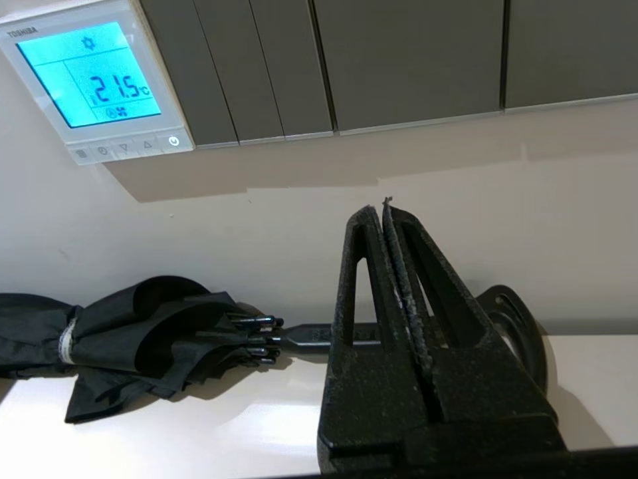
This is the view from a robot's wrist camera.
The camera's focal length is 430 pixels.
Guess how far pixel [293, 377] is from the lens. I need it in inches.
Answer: Looks like 12.8 in.
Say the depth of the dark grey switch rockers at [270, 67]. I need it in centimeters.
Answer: Approximately 21.6 cm.
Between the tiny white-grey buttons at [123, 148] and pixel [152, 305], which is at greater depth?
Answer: Pixel [152, 305] is farther.
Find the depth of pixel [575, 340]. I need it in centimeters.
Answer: 30.4 cm, roughly.
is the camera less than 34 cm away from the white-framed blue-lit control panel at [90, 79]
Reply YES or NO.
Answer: YES.
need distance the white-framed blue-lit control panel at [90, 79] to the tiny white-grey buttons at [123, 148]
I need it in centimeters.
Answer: 4.3 cm or so.
